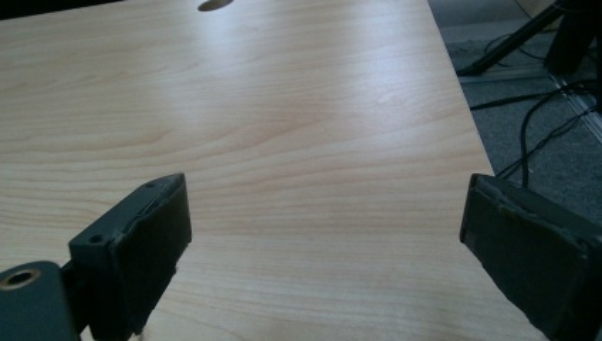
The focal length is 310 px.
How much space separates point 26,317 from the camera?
48 mm

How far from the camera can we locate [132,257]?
6.5cm

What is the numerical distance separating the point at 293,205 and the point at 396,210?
52mm

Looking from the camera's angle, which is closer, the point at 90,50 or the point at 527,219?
the point at 527,219

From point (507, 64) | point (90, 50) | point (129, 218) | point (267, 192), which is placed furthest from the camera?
point (507, 64)

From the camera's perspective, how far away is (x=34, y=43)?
435mm

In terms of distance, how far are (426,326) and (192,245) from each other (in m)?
0.111

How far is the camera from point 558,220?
0.214ft

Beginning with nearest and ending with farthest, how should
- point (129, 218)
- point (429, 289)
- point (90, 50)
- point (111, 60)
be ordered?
point (129, 218), point (429, 289), point (111, 60), point (90, 50)

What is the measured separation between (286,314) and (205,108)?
0.555 ft

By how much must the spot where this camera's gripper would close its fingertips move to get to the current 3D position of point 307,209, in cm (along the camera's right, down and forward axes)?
(-0.5, 1.3, 4.5)

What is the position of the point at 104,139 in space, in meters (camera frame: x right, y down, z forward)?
(-0.150, -0.023, 0.235)

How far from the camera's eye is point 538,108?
1184 mm

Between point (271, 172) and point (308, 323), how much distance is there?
8.5 centimetres

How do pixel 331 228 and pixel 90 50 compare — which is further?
pixel 90 50

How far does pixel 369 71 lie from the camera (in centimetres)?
23.2

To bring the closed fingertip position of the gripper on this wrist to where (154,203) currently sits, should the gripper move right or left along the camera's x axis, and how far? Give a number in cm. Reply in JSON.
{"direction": "left", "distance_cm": 4.5}

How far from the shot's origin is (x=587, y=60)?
1315 millimetres

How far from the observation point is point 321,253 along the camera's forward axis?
14.0 cm

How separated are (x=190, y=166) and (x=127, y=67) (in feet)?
0.644

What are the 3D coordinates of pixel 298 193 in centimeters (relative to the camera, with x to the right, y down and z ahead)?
(-0.1, 1.3, 16.5)

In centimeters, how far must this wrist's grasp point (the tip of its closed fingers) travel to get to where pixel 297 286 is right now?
4.8

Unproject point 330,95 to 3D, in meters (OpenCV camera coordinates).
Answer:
(0.021, -0.053, 0.220)

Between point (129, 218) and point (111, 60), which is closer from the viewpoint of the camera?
point (129, 218)

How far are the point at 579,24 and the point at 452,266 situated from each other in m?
1.579

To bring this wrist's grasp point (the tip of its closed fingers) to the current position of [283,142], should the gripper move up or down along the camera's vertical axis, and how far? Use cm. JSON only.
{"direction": "up", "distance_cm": 2.4}

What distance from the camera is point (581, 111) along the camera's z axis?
1135mm
